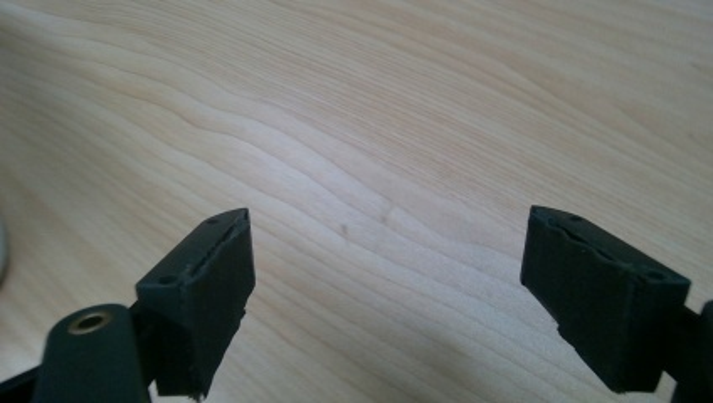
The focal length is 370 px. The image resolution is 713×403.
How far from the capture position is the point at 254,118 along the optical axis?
184mm

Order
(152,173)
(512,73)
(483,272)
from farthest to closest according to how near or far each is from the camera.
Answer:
1. (512,73)
2. (152,173)
3. (483,272)

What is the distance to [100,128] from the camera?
0.18 meters

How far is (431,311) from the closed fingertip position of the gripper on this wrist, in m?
0.04

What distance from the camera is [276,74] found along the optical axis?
0.20 metres

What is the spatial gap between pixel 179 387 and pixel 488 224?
0.13m

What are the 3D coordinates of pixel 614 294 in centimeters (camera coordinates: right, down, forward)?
(4.5, 1.6, 6.3)

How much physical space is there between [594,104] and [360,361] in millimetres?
171

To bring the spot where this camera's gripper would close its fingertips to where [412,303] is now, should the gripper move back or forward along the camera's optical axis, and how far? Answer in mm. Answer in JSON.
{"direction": "forward", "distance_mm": 24}

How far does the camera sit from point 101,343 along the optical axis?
2.06 inches

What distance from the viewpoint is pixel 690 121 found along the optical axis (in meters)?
0.18

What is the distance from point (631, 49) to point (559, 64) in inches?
1.84

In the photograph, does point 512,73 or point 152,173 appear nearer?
point 152,173

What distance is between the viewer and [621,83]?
0.637 ft

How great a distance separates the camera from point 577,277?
7.2cm

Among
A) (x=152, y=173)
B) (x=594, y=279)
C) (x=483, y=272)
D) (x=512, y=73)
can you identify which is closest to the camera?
(x=594, y=279)

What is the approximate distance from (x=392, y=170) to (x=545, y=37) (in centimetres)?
13.5

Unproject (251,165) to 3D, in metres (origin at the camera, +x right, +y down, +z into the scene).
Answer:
(-0.048, -0.017, 0.169)

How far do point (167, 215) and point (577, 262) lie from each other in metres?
0.15

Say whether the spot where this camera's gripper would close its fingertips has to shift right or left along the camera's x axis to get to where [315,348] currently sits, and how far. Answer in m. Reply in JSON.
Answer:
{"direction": "left", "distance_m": 0.023}

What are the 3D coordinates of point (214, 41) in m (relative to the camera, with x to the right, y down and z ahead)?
(-0.084, -0.095, 0.216)

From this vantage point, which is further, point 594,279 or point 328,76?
point 328,76

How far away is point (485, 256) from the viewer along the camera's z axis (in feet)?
0.48

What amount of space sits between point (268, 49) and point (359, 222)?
12.5 centimetres

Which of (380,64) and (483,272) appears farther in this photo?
(380,64)

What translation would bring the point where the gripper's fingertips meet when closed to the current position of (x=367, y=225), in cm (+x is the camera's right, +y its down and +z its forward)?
(-0.4, 0.4, 4.0)

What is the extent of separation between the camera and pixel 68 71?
8.05 inches
